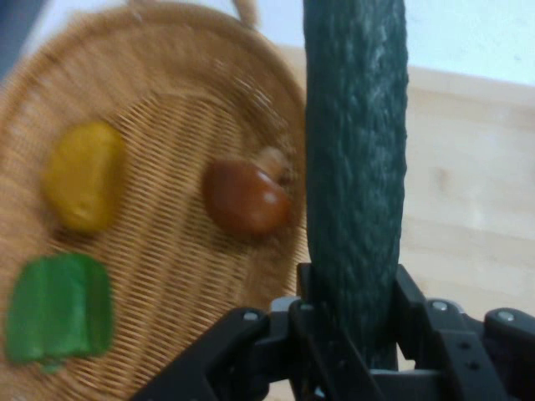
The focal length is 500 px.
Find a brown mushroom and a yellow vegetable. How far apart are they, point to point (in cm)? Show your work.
Brown mushroom: pixel (246, 195), depth ≈ 37.1 cm
Yellow vegetable: pixel (83, 175), depth ≈ 39.5 cm
Offset in the image plane ≈ 12.9 cm
Depth offset = 39.5 − 37.1 = 2.4 cm
Straight-line distance = √(offset in the image plane² + depth offset²) = √(12.9² + 2.4²) = 13.1 cm
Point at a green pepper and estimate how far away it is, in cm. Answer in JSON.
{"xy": [58, 307], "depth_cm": 36.6}
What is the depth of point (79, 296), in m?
0.369
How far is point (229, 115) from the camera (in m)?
0.453
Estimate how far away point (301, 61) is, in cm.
47.4
